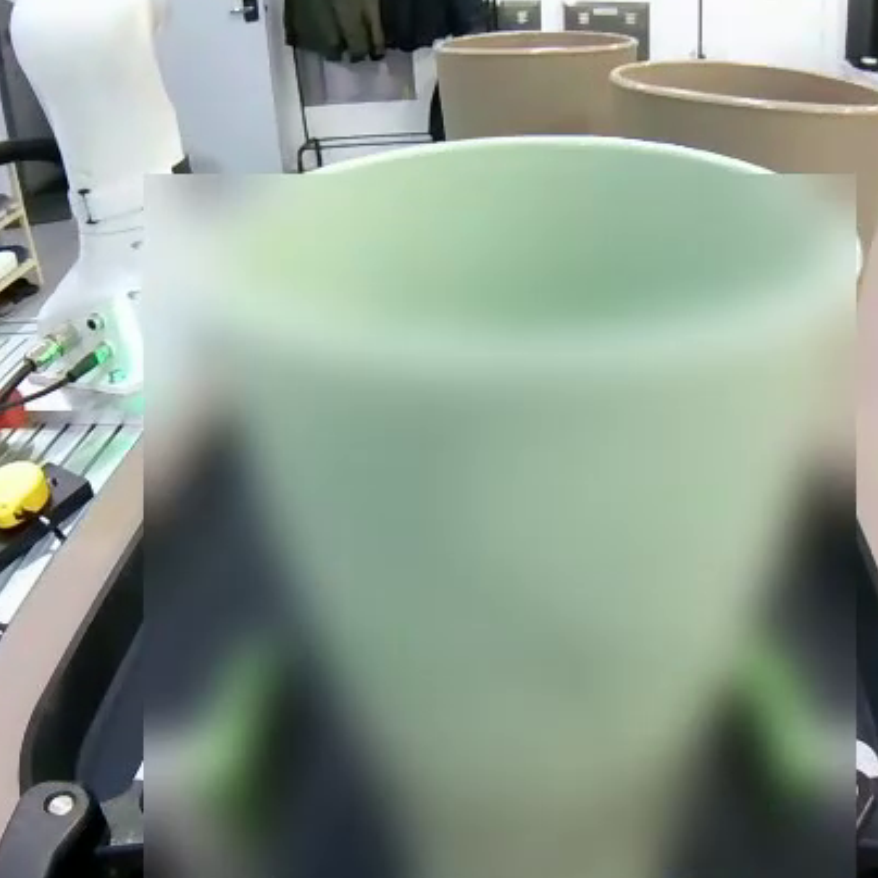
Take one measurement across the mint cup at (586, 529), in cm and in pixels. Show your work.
Real size ≈ 6.0 cm
Edges: (266, 501), (781, 547)
Apparent size = √((781 - 266)² + (547 - 501)²) = 517 px
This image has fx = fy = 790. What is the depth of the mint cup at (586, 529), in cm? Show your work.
Distance = focal length · real size / apparent size = 790 · 6.0 / 517 = 9.2 cm
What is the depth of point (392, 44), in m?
3.38
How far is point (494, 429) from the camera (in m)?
0.09
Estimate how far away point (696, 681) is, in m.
0.09
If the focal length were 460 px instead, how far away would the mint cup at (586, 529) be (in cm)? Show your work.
Distance = focal length · real size / apparent size = 460 · 6.0 / 517 = 5.3 cm
